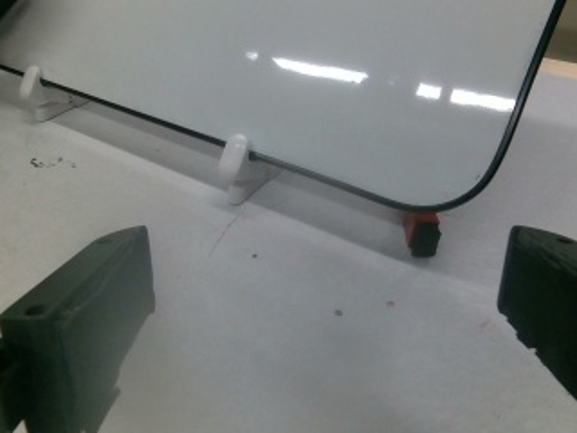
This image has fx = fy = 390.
### The point at 379,253 nearer to the lens than the point at 538,65? Answer yes or no.
No.

### Determine whether the point at 98,296 or the point at 514,367 is closer to the camera.
The point at 98,296.

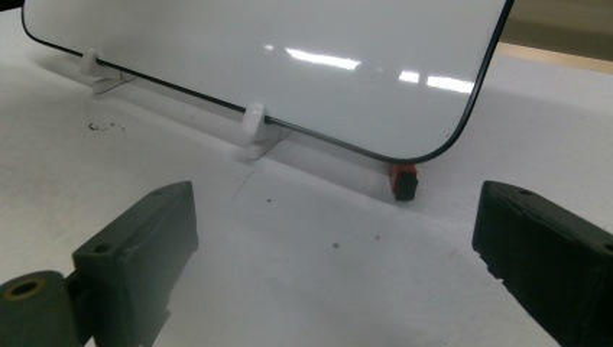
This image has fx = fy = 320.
### The point at 417,298 nearer to the lens than the point at 188,204? Answer yes or no.
No.

### Determine whether the point at 581,263 or the point at 178,177 is closer to the camera.
The point at 581,263.

